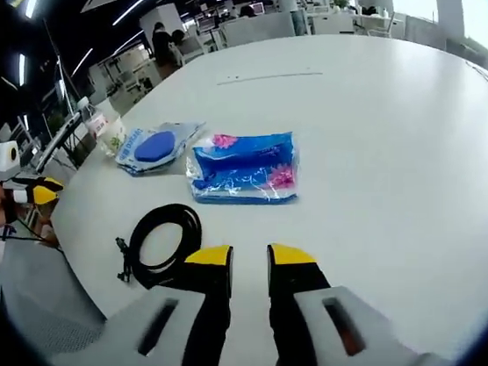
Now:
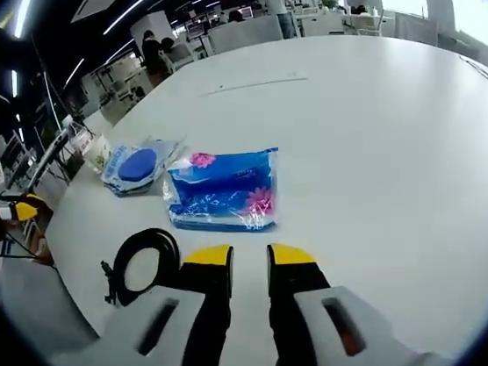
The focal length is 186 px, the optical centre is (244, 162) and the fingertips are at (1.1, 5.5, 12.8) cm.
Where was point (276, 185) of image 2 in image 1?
[298, 161]
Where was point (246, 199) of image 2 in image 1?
[268, 174]
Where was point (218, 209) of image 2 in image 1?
[241, 183]
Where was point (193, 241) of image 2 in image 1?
[214, 216]
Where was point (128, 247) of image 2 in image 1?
[145, 224]
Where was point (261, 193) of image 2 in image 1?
[284, 169]
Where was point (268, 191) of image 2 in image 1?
[289, 167]
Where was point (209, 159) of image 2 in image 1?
[230, 140]
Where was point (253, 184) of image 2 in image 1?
[276, 161]
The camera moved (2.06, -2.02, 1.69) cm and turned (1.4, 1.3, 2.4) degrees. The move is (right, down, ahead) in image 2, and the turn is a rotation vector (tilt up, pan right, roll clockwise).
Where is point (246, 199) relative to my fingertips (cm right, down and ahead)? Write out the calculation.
Same point in image 1: (268, 174)
Lens distortion: small
Without the rotation = (268, 174) rotated by (-1.4, -1.3, -2.4) degrees = (264, 178)
Disparity in y = 178 - 199 = -21 px
Pixels from centre = 178 - 162 = 16 px
Depth = (focal length * move down - pixels from centre * move ahead) / disparity = (186 * (-2.02) - 16 * 1.69) / (-21) = (-375.72 - 27.04) / (-21) = -402.76 / (-21) = 19.2 cm
Right of the camera = (x - centre x) * depth / focal length = (246 - 244) * 19.2 / 186 = 0.2 cm
Down from the camera = (y - centre y) * depth / focal length = (199 - 162) * 19.2 / 186 = 3.8 cm
From the fingertips = (right, down, depth) - fingertips = (0.2, 3.8, 19.2) - (1.1, 5.5, 12.8) = (-0.9, -1.7, 6.4) cm
Between the fingers? no
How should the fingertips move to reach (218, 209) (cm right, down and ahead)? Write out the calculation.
Same point in image 1: (241, 183)
Lens distortion: small
Without the rotation = (241, 183) rotated by (-1.4, -1.3, -2.4) degrees = (238, 188)
Disparity in y = 188 - 209 = -21 px
Pixels from centre = 188 - 162 = 26 px
Depth = (focal length * move down - pixels from centre * move ahead) / disparity = (186 * (-2.02) - 26 * 1.69) / (-21) = (-375.72 - 43.94) / (-21) = -419.66 / (-21) = 20.0 cm
Right of the camera = (x - centre x) * depth / focal length = (218 - 244) * 20.0 / 186 = -2.8 cm
Down from the camera = (y - centre y) * depth / focal length = (209 - 162) * 20.0 / 186 = 5.1 cm
From the fingertips = (right, down, depth) - fingertips = (-2.8, 5.1, 20.0) - (1.1, 5.5, 12.8) = (-3.9, -0.4, 7.2) cm
Between the fingers? no
